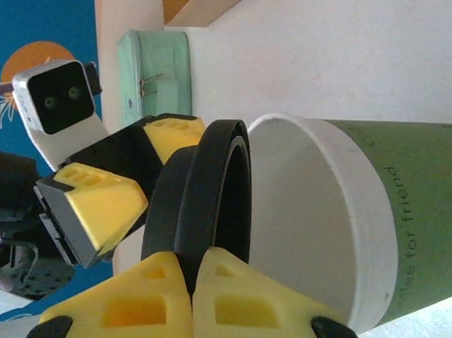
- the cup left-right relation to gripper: Right.
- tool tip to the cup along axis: 21 millimeters.
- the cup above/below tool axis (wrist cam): Up 2 millimeters.
